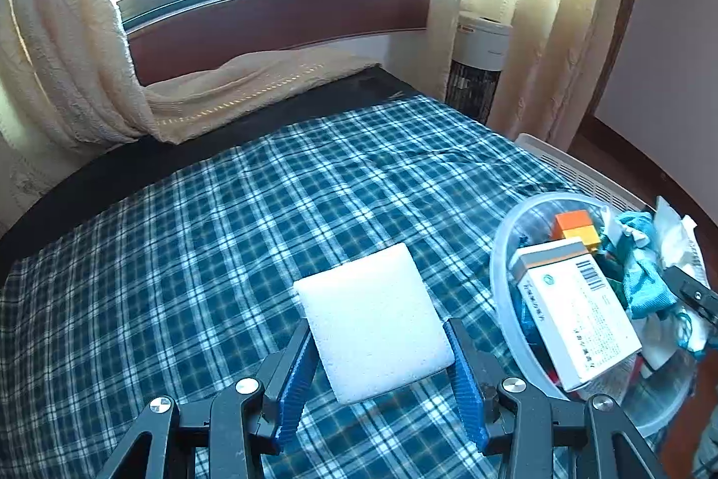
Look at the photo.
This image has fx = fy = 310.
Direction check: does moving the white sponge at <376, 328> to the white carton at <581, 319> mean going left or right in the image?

right

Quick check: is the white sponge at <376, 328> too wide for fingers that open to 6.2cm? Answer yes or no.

no

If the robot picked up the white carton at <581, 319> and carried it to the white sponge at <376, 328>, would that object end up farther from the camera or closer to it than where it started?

closer

